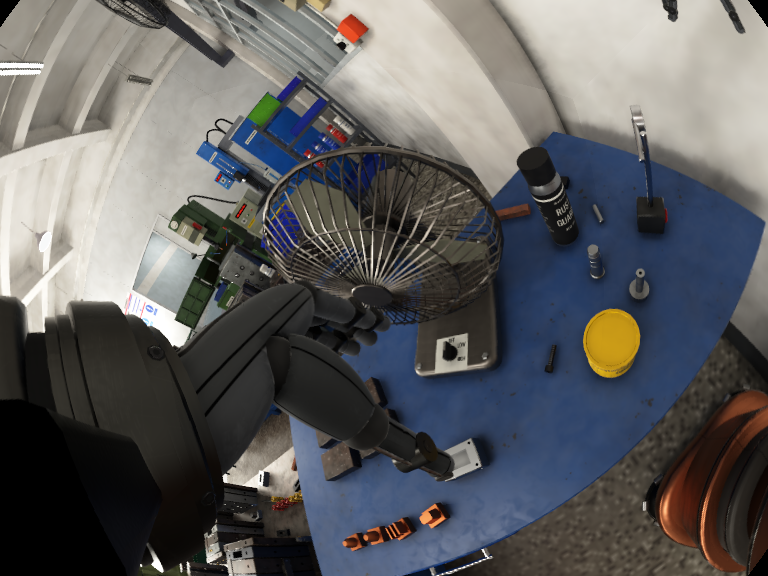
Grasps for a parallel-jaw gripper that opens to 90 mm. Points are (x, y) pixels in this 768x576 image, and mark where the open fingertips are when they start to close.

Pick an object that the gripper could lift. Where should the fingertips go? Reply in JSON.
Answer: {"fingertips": [[583, 257], [608, 263]]}

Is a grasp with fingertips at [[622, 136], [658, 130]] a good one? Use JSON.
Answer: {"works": true}

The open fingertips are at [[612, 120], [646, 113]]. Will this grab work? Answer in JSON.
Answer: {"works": false, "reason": "off_balance"}

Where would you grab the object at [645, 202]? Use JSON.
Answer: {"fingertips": [[627, 147], [651, 144]]}

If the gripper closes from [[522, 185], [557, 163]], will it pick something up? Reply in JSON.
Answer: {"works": true}

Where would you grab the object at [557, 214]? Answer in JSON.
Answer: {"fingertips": [[519, 180], [558, 162]]}

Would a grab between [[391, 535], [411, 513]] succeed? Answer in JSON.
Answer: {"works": true}

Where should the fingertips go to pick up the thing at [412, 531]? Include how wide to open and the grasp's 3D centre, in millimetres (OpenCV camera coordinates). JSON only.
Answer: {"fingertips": [[401, 513], [404, 543]], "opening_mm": 71, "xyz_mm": [39, 493, 423]}

